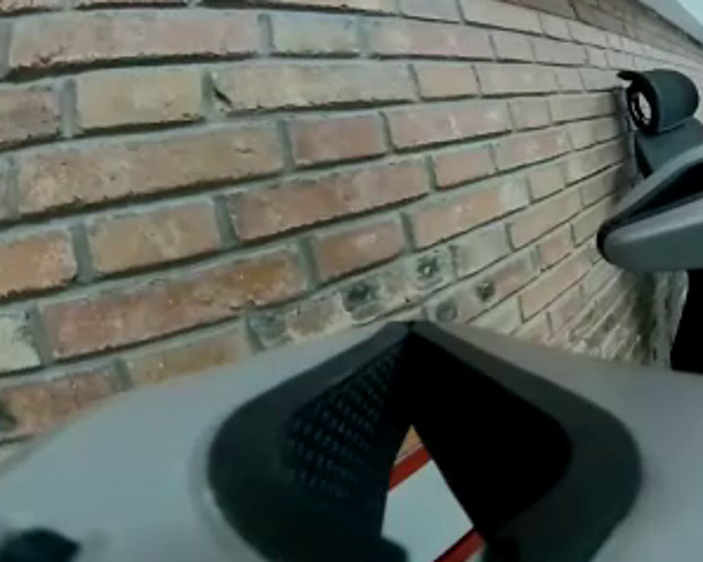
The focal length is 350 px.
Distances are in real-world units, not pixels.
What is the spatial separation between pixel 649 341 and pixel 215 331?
1.109 meters

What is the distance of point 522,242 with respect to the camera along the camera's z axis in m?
0.514

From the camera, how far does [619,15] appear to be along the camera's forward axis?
26.18 inches

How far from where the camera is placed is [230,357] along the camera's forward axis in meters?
0.340

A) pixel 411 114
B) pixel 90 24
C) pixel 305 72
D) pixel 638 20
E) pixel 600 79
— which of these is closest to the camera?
pixel 90 24

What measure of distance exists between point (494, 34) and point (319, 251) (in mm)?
436

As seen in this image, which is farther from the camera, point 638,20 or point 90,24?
point 638,20

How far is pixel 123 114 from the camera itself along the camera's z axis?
0.840 feet

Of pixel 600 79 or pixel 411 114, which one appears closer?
pixel 411 114

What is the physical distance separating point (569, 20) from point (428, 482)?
89.6 centimetres

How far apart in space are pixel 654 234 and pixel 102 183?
14.84 inches

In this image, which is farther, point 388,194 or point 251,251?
point 388,194

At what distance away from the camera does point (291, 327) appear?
0.363 metres

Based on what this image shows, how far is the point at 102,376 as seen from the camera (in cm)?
29.1

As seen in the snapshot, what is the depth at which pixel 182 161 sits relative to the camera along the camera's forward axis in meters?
0.288

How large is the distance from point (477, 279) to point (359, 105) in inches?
11.11

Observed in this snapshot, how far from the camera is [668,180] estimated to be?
0.529 feet

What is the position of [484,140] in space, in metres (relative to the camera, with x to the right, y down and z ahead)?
(0.189, -0.191, 0.450)

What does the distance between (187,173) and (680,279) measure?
4.900 ft

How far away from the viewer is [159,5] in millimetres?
242

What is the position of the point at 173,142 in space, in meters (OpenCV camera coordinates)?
(-0.159, -0.110, 0.281)

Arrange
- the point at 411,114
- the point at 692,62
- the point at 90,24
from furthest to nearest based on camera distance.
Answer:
1. the point at 692,62
2. the point at 411,114
3. the point at 90,24

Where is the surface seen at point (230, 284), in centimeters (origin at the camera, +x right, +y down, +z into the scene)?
(-10.9, 0.6, 32.8)
